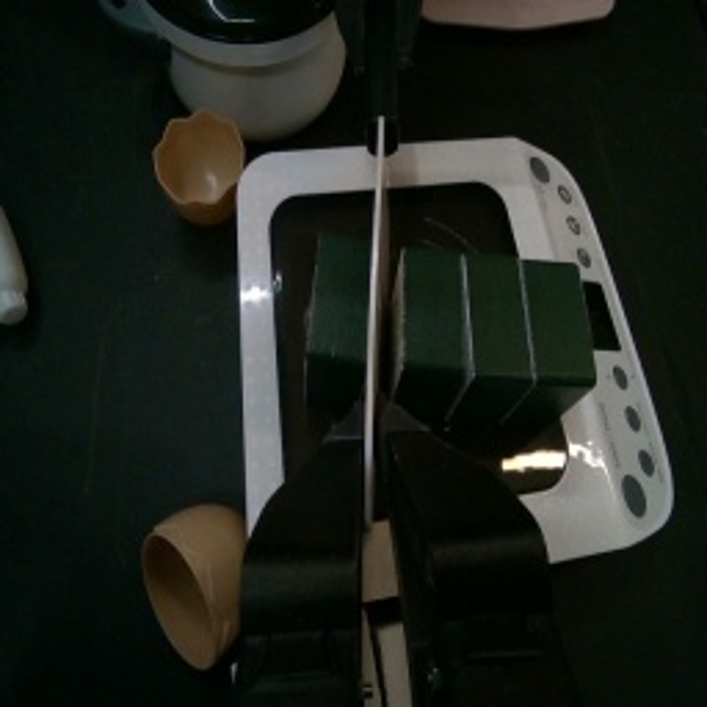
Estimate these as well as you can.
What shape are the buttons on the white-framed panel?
The buttons are round.
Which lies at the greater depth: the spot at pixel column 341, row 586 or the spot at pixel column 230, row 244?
the spot at pixel column 230, row 244
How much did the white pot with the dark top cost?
Can't tell from the photo.
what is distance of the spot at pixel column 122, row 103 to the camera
228 millimetres
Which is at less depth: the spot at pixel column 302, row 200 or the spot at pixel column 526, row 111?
the spot at pixel column 302, row 200
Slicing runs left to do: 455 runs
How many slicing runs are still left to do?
455 runs
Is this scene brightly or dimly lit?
Dimly lit.
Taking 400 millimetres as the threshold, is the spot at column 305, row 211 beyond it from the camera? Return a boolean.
false
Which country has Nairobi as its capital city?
Nairobi is the capital of Kenya.
